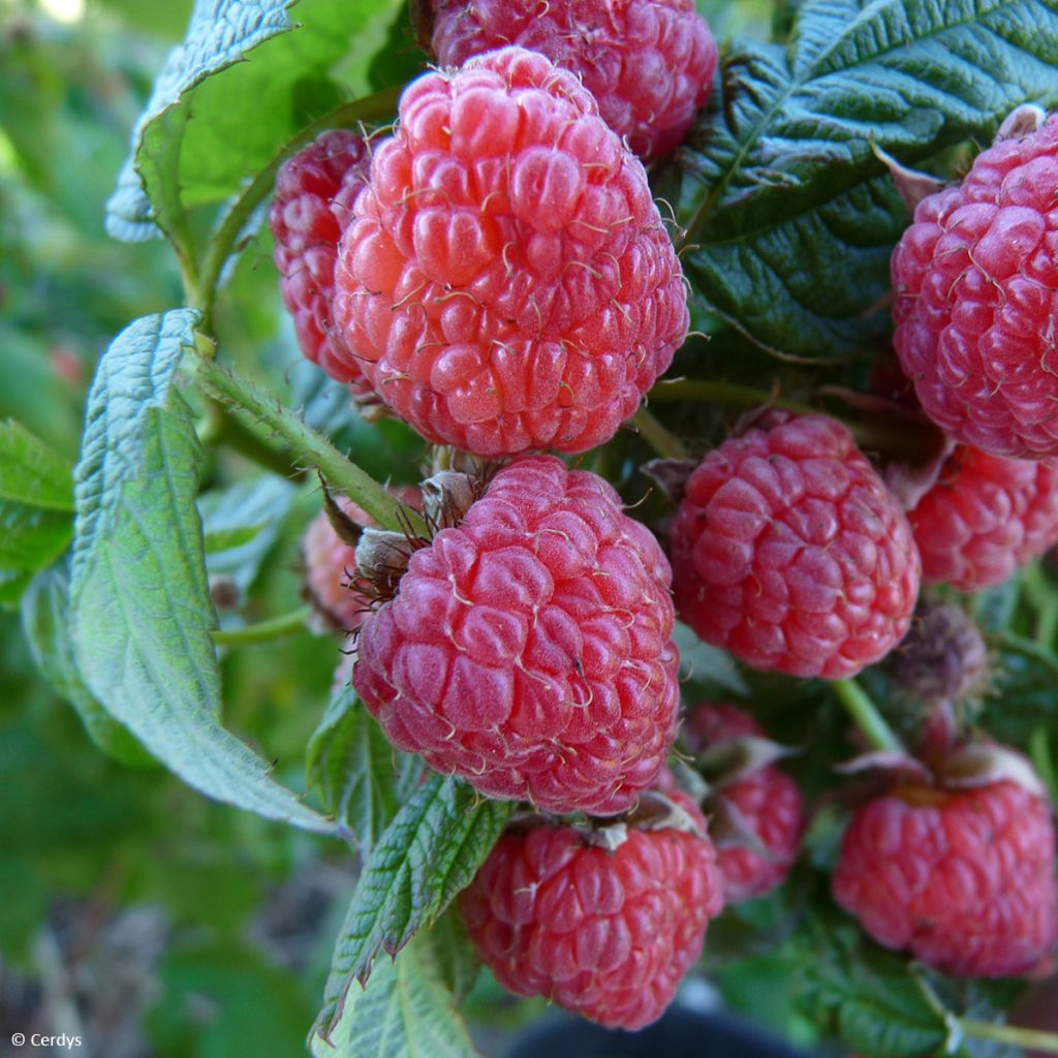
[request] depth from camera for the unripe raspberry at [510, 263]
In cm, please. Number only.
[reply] 9.8
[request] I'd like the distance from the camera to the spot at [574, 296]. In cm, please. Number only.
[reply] 9.9
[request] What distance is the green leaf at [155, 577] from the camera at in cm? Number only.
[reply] 9.6
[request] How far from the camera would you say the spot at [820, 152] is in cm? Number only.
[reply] 11.2
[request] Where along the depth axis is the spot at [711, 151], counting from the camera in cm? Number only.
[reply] 11.4
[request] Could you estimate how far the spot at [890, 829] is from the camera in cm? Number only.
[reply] 13.6
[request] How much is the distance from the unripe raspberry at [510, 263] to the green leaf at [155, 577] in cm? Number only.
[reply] 2.8
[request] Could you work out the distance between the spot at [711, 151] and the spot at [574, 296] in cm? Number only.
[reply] 2.2
